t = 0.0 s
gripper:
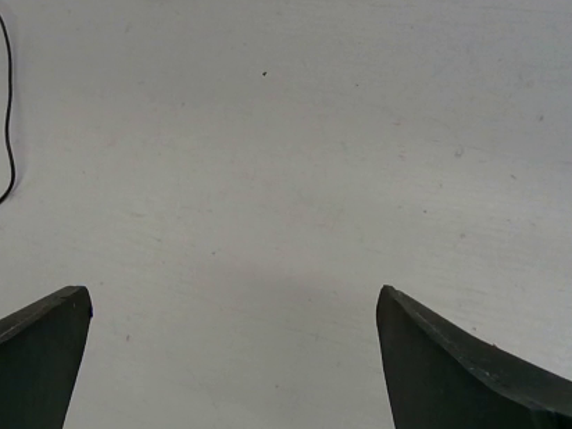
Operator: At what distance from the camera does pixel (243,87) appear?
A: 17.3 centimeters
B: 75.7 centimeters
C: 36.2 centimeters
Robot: C: 36.2 centimeters
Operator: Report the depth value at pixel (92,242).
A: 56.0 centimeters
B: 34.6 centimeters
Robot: B: 34.6 centimeters
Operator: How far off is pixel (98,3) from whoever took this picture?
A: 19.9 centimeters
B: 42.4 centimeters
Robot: B: 42.4 centimeters
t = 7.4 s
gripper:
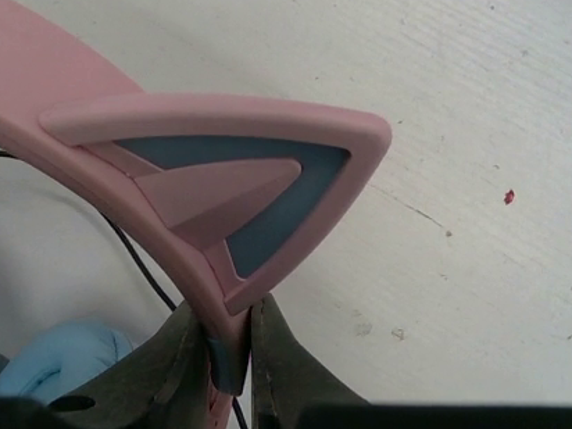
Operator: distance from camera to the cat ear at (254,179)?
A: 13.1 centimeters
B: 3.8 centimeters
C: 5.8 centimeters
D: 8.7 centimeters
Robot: D: 8.7 centimeters
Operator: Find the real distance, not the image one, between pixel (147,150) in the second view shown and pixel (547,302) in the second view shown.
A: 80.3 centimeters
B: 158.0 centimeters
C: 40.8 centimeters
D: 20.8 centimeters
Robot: D: 20.8 centimeters
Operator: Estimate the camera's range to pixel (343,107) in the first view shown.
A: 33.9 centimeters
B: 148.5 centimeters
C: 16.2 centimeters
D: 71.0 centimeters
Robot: A: 33.9 centimeters
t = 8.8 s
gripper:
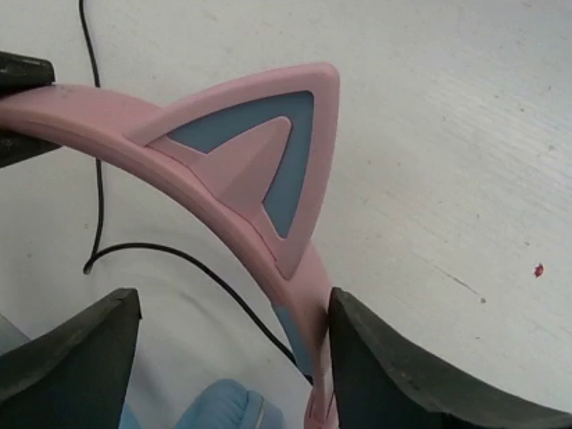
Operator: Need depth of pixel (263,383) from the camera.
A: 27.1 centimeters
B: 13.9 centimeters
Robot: A: 27.1 centimeters
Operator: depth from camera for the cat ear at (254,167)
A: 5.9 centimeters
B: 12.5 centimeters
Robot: B: 12.5 centimeters
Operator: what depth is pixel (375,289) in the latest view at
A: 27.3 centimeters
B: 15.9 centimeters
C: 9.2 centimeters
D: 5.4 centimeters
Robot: A: 27.3 centimeters
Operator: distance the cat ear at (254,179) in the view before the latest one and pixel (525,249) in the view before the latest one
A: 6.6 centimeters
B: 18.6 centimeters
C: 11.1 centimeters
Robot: B: 18.6 centimeters
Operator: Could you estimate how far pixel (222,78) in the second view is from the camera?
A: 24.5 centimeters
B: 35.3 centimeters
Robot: A: 24.5 centimeters
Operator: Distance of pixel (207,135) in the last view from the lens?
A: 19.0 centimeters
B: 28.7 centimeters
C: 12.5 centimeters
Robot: C: 12.5 centimeters
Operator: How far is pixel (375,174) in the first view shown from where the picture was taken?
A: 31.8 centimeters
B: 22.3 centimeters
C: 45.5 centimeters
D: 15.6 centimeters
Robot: A: 31.8 centimeters
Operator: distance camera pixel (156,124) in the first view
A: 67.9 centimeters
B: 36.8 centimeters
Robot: B: 36.8 centimeters
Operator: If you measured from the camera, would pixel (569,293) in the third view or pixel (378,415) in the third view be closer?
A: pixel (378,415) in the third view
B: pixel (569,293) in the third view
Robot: A: pixel (378,415) in the third view
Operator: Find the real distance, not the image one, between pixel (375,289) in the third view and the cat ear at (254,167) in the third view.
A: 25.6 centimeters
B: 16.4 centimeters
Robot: B: 16.4 centimeters
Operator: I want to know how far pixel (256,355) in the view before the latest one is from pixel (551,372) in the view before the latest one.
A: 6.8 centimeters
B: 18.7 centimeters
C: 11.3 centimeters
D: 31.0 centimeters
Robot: B: 18.7 centimeters
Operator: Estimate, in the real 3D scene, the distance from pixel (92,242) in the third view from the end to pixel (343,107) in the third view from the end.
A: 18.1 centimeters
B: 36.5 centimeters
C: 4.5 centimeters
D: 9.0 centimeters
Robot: A: 18.1 centimeters
